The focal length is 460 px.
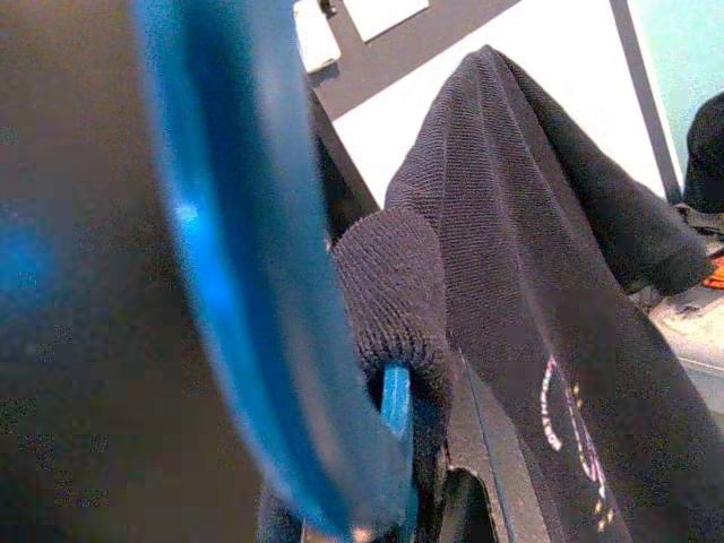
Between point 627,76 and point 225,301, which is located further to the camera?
point 627,76

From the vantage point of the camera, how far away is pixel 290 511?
2.61 inches

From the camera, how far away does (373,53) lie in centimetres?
77.4

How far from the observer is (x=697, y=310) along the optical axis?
0.864 m

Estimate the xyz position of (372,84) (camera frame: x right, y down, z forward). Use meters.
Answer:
(0.015, -0.311, 0.782)

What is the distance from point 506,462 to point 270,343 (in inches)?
1.64

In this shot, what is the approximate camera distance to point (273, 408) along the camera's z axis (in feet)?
0.206

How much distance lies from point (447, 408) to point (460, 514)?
1.6 cm

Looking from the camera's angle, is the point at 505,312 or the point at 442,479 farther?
the point at 505,312

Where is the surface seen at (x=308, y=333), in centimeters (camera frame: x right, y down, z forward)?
(-0.7, 0.9, 6.0)

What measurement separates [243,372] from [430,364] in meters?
0.029

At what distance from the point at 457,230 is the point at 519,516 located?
7.8 cm

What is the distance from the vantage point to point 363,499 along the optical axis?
6.6 cm

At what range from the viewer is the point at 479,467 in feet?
0.229

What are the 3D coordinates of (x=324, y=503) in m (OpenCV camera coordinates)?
(-0.006, 0.035, 0.065)

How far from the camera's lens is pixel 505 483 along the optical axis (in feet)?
0.222

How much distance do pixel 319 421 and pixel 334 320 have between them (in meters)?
0.015

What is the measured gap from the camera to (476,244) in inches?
5.08

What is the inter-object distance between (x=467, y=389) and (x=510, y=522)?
2.1 centimetres

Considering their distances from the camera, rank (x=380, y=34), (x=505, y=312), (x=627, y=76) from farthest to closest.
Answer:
(x=627, y=76) > (x=380, y=34) > (x=505, y=312)

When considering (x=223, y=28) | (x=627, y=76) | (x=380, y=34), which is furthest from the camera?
(x=627, y=76)

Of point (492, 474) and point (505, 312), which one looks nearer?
point (492, 474)

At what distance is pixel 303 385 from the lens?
6.2 cm
